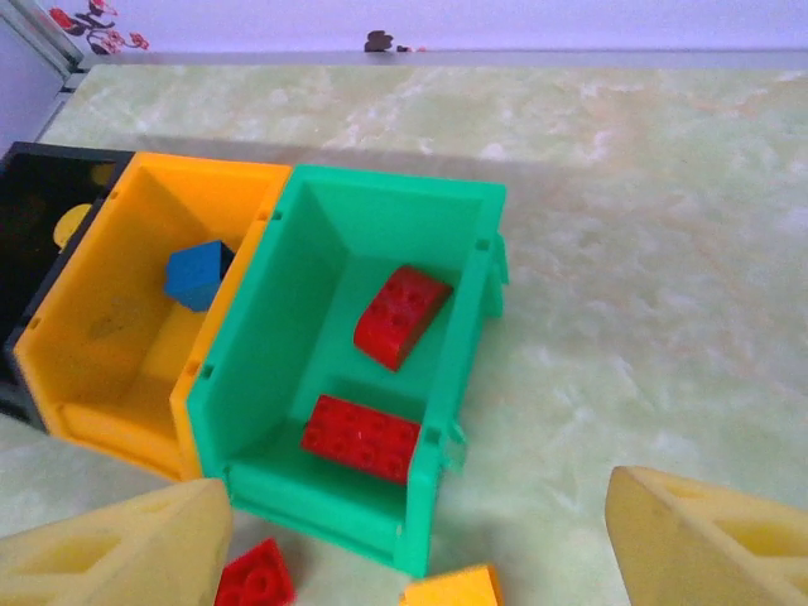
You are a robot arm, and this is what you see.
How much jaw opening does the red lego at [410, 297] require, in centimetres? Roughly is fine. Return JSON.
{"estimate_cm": 4}
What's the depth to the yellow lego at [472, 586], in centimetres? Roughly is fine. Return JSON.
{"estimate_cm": 21}
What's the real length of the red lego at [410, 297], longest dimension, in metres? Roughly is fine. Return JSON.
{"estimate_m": 0.06}
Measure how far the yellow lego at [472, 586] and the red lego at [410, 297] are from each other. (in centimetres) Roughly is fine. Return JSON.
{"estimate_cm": 15}
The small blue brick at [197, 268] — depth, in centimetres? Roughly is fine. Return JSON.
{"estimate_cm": 32}
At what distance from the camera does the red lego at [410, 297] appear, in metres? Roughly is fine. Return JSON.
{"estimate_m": 0.29}
